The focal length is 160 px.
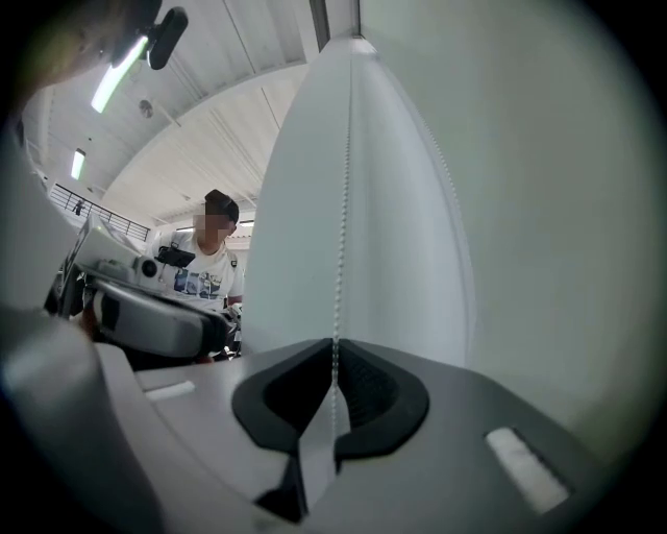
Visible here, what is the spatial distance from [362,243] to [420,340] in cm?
9.8

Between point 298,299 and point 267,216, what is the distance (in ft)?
0.281

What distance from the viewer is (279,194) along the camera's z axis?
0.478ft

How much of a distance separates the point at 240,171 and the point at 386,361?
9.651ft

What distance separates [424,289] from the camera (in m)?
0.126

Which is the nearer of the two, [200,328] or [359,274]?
[200,328]

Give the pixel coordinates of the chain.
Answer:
[343, 210]

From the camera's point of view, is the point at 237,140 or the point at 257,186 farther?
the point at 257,186

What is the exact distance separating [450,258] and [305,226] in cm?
13.7

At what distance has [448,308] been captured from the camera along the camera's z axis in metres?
0.121

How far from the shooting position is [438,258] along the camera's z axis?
129mm

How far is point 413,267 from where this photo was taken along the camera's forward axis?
12.9 cm

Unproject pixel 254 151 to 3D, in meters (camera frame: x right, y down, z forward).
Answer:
(-1.088, -1.528, 1.723)

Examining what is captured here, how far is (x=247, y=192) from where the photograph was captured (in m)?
2.616

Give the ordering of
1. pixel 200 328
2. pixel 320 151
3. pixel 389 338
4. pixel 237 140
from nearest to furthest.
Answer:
pixel 200 328
pixel 389 338
pixel 320 151
pixel 237 140

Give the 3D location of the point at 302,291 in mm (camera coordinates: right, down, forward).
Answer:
(-26, 22, 125)

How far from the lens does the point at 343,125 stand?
15.9cm

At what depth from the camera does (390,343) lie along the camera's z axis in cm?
11.9
